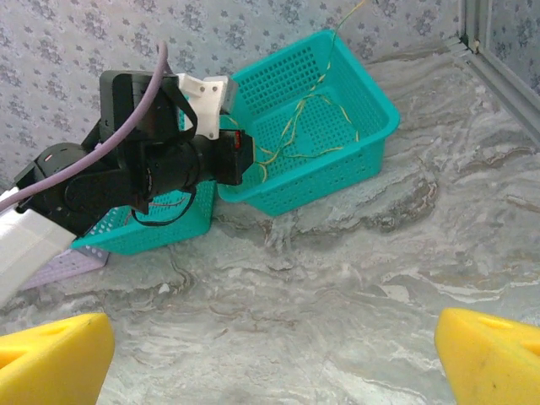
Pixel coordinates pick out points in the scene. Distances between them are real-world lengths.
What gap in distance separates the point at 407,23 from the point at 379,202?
1.323 ft

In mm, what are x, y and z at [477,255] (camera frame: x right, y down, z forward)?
(239, 60, 377)

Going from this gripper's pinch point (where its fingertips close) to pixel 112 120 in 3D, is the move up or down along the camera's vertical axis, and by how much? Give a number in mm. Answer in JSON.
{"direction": "up", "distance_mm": 109}

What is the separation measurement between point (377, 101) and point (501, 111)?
19.8cm

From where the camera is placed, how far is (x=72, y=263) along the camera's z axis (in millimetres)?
619

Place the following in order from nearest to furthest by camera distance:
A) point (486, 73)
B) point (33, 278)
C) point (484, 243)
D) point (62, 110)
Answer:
point (484, 243)
point (486, 73)
point (33, 278)
point (62, 110)

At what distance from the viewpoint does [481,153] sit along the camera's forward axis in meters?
0.454

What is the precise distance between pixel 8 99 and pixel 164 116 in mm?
643

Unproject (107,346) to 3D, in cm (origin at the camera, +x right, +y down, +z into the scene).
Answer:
(-4.7, 4.1, 9.3)

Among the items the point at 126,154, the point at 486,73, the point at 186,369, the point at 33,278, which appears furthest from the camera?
the point at 33,278

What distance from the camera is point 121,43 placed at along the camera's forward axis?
0.642 metres

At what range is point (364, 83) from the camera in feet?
1.588

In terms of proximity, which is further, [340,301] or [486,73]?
[486,73]

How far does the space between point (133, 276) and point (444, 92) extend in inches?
24.81

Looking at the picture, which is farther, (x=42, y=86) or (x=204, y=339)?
(x=42, y=86)

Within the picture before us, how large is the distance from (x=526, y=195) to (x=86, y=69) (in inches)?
31.29

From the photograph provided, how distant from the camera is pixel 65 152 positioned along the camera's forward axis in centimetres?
30.5

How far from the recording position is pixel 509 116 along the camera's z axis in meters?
0.471

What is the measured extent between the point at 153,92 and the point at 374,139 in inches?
10.26

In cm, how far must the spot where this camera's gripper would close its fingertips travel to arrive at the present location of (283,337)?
34.8

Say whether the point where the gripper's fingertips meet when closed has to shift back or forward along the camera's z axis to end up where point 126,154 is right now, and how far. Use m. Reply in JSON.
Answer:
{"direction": "forward", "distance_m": 0.206}

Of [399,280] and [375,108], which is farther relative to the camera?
[375,108]

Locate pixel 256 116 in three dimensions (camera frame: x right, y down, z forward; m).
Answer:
(-0.031, -0.188, 0.720)

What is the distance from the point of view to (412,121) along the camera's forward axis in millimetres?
541

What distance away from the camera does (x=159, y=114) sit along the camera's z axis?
308 mm

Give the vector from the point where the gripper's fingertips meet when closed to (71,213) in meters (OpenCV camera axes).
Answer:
(-0.171, -0.027, 0.185)

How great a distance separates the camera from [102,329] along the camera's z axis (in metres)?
0.090
